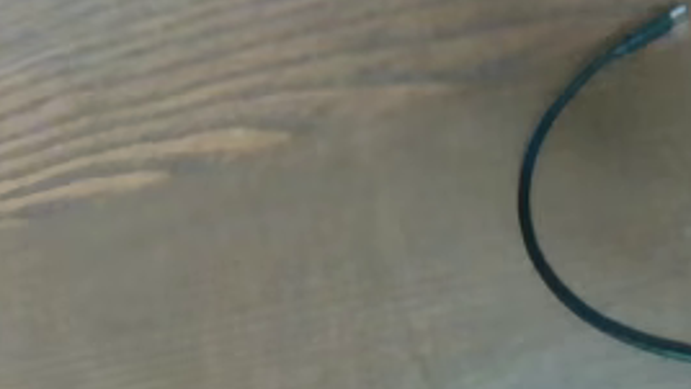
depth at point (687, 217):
0.293 meters
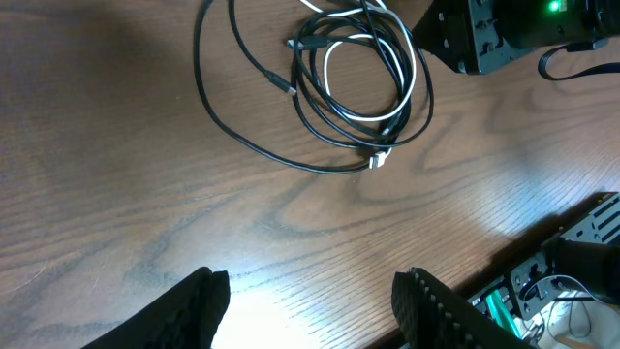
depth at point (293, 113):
0.319 meters
